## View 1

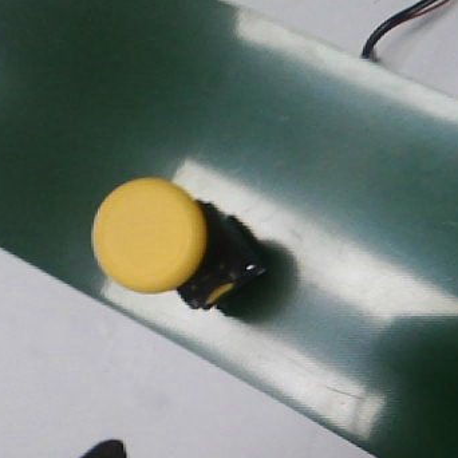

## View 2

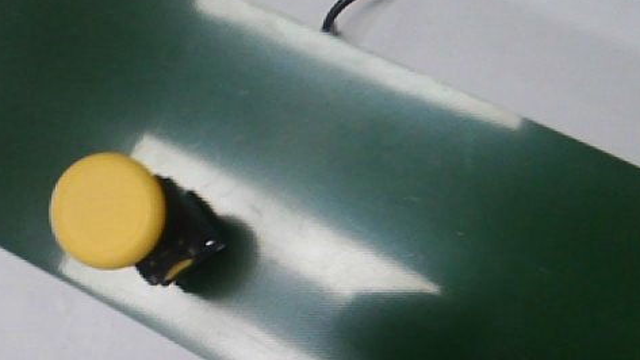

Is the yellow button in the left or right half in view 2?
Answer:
Left.
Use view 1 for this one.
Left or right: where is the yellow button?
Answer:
Left.
